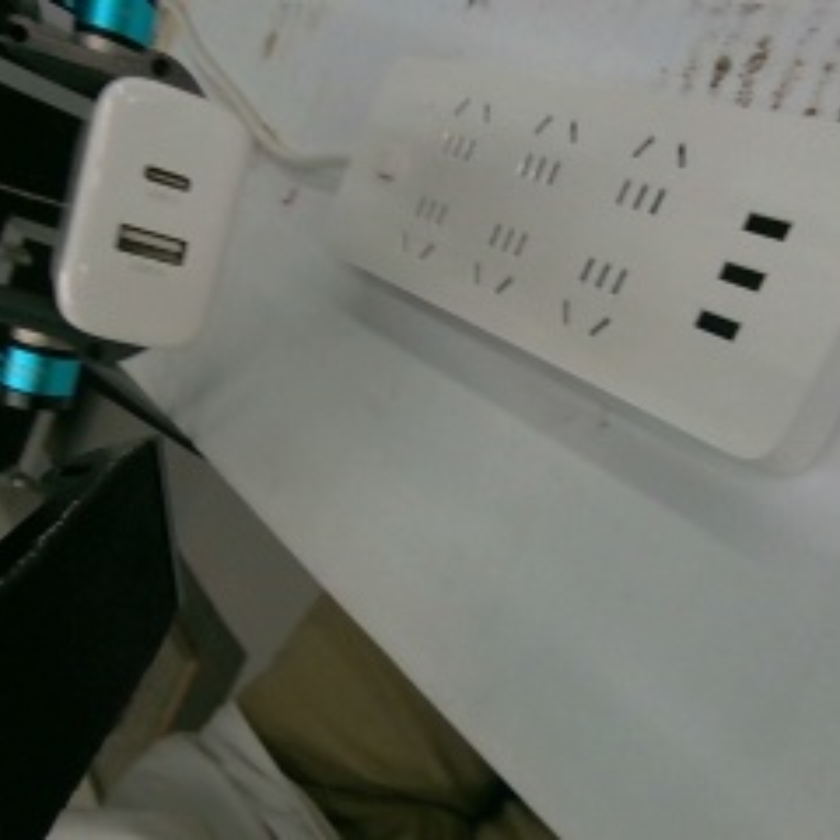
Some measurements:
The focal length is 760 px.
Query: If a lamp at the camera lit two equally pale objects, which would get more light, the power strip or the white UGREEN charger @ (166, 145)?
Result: the white UGREEN charger
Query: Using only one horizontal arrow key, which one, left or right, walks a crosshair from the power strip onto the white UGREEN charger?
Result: left
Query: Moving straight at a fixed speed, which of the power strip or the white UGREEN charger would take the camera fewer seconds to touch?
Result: the white UGREEN charger
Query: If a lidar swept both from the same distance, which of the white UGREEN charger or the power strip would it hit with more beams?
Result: the power strip
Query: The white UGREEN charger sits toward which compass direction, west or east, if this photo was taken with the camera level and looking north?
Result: west
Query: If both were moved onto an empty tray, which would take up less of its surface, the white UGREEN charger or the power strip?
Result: the white UGREEN charger
